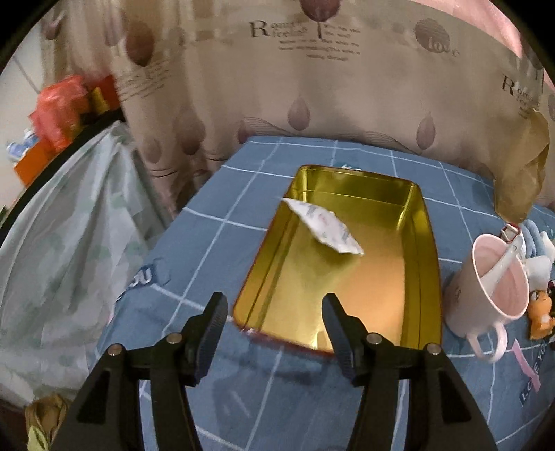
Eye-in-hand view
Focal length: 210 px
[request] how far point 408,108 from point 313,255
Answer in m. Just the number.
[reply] 0.383
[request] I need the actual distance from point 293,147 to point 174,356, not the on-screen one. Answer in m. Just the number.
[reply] 0.447
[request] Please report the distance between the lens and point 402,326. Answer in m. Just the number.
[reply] 0.178
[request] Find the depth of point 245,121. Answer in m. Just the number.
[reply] 0.479
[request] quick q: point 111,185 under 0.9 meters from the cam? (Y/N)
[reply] Y
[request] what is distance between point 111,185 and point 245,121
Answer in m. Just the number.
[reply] 0.431
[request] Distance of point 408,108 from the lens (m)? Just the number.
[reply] 0.318
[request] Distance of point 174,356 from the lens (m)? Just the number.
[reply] 0.064
